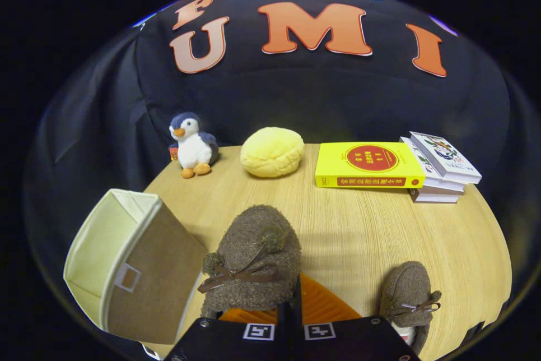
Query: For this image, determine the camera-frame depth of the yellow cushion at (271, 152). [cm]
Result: Approximately 41.9 cm.
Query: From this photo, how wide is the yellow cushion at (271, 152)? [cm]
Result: Around 15.7 cm across.
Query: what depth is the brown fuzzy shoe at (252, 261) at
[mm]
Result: Looks like 119 mm.
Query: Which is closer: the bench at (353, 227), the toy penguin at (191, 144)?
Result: The bench, I think.
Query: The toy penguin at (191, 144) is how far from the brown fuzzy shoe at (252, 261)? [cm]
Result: roughly 51.2 cm
